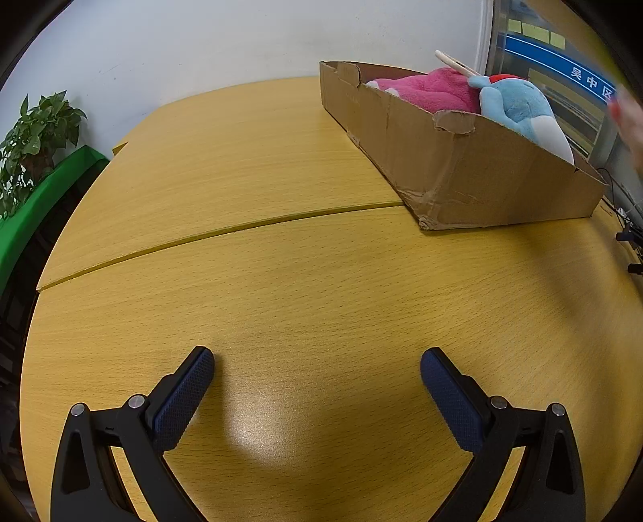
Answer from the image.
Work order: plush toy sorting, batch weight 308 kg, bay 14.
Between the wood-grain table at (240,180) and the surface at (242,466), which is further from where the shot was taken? The wood-grain table at (240,180).
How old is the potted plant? Can't tell from the photo
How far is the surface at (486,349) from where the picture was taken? 0.120m.
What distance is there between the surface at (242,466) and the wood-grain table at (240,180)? 0.228m.
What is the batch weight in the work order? The batch weight is 308 kg.
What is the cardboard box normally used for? Storing or carrying things
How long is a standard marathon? A standard marathon is 42.195 kilometres long.
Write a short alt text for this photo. Two black gripper jaws in front of a yellowish wooden table with an open box of plush toys on it.
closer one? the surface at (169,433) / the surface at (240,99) The surface at (169,433).
